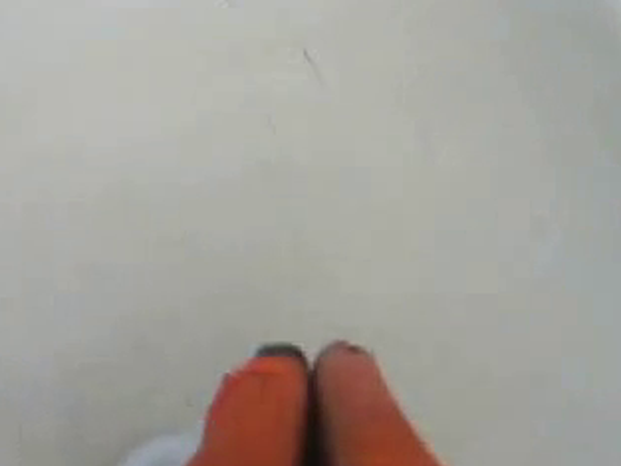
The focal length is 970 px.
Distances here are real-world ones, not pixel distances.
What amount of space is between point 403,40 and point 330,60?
0.249 feet

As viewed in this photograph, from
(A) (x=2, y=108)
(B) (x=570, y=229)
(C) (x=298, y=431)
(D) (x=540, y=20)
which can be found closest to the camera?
(C) (x=298, y=431)

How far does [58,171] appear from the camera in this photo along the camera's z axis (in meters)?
0.357

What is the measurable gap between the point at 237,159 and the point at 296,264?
5.3cm

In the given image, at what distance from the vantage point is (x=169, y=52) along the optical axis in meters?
0.420

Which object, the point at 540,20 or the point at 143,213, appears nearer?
the point at 143,213

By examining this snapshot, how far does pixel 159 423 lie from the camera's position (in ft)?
1.144

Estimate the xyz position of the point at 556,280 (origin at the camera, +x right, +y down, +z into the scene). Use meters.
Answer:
(0.143, 0.027, 0.576)

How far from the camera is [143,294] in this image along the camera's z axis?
36.4cm

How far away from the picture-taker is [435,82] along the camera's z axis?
1.856 feet

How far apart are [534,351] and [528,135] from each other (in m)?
0.158

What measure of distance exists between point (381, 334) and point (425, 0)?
243mm

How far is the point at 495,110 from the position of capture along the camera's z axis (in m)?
0.604

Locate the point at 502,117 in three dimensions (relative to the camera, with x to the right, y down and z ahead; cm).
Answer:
(12.0, -7.2, 60.7)

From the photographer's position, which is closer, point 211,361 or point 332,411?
point 332,411

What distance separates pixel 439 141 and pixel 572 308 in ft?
0.419

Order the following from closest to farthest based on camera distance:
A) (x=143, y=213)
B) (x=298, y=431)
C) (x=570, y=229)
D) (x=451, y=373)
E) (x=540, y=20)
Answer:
(x=298, y=431), (x=143, y=213), (x=451, y=373), (x=570, y=229), (x=540, y=20)

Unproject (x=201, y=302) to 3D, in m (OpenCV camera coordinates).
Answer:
(-0.042, 0.027, 0.382)

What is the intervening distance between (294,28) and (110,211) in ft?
0.556

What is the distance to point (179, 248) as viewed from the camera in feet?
1.262

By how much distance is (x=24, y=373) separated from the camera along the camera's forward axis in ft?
1.053

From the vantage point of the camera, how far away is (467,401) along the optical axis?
47.2cm

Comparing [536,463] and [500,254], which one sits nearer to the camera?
[536,463]
